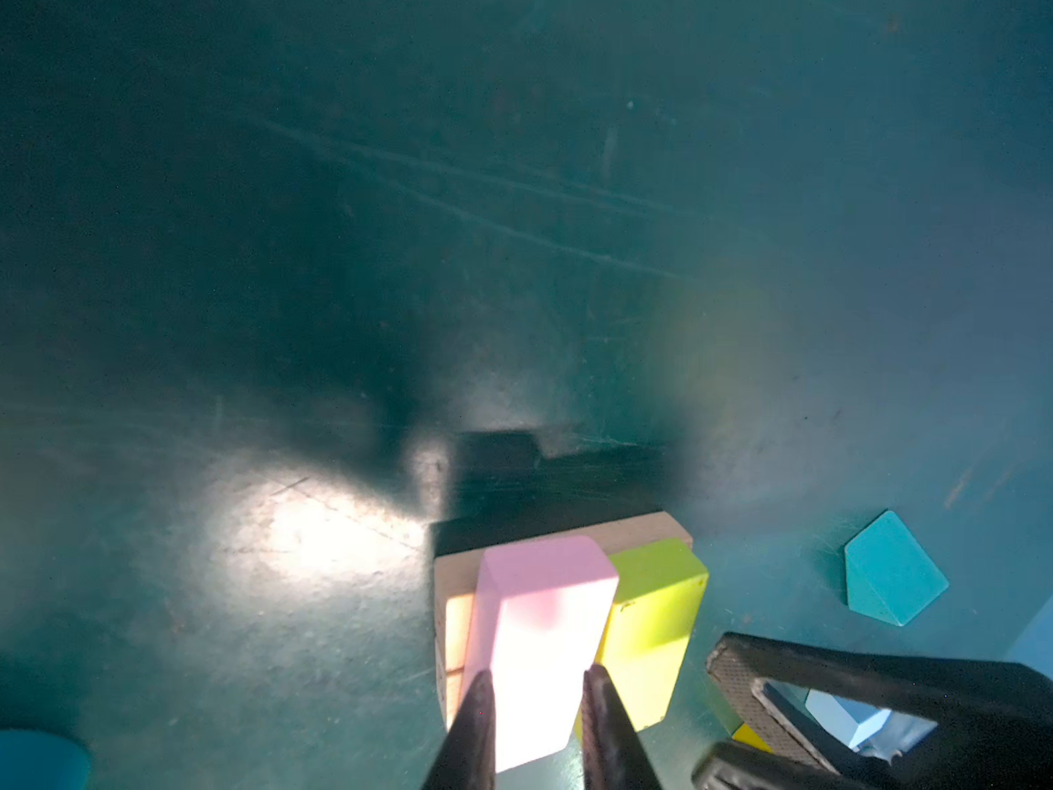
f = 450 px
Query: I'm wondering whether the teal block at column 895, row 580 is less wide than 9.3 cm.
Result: yes
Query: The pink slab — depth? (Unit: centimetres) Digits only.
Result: 9.9
